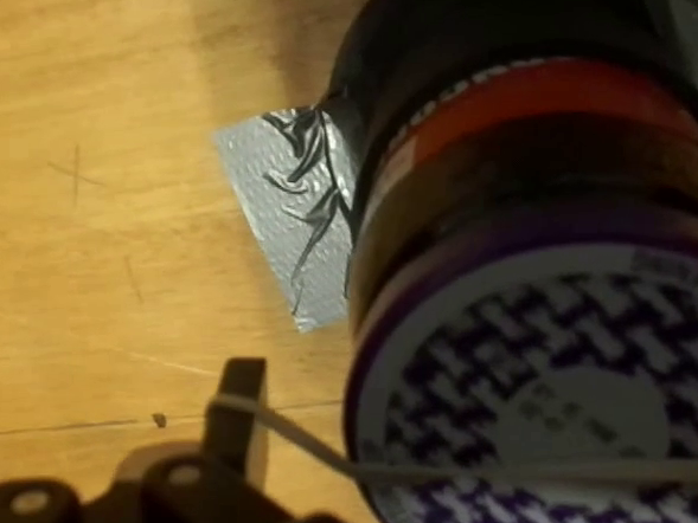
In this image, is the elastic at pixel 581,475 over 27 cm away from the camera? Reply YES or NO.
NO
Less than 20 cm between the lens and the spot at pixel 613,281? Reply YES or NO.
YES
Please report the distance between the lens and the spot at pixel 29,217. (in centimetres)
Approx. 26.9 cm
Which is further into the scene, the spot at pixel 545,510 or the spot at pixel 12,464?
The spot at pixel 12,464
Compute the depth of the spot at pixel 461,113 in camera coordinates. (in centimetres)
Approx. 15.8 cm
Distance, the spot at pixel 117,374 to the elastic at pixel 581,475? (in centimetres)
Approx. 20.2 cm
Could you work out the distance between the spot at pixel 12,464 and the spot at pixel 200,380? (in centimetres)
Approx. 8.8 cm
Estimate how far from the lens the spot at pixel 200,380 is. (in centimetres)
Approx. 29.4 cm
